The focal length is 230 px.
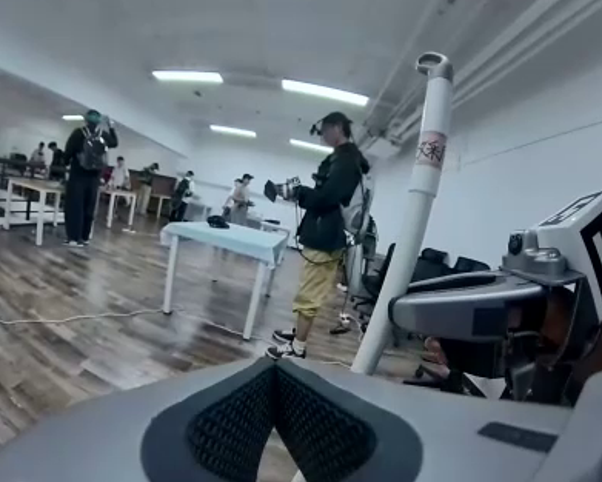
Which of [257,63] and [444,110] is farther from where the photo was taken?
[257,63]

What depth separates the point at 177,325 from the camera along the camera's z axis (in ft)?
5.072

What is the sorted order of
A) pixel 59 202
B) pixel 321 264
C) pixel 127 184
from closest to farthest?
pixel 321 264
pixel 59 202
pixel 127 184

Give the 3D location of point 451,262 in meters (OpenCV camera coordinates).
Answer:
(1.746, 0.240, 2.491)

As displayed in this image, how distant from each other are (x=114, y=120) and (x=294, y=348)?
16.490ft

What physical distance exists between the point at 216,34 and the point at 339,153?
10.660 feet

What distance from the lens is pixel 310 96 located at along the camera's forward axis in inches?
165.92

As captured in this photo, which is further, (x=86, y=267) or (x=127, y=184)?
(x=127, y=184)

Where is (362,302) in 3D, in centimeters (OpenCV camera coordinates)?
(87.9, 86.4, 321.2)

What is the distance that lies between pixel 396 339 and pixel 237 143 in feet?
18.141

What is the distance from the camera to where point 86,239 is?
2.414 meters

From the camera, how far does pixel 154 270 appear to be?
2407 mm

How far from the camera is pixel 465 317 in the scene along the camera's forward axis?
0.438 feet

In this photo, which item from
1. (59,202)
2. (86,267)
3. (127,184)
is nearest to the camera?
(86,267)

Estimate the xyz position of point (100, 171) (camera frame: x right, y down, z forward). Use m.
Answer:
(-2.542, -0.923, 2.280)

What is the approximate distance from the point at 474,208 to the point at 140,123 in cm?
609.4

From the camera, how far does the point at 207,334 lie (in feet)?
5.132

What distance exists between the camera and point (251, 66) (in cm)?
350.8

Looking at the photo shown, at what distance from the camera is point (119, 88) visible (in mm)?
3087

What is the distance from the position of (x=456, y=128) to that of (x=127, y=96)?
5636 millimetres

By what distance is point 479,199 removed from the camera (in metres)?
2.206

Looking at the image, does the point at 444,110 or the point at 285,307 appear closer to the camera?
the point at 444,110

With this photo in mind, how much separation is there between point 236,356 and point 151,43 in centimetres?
487.8
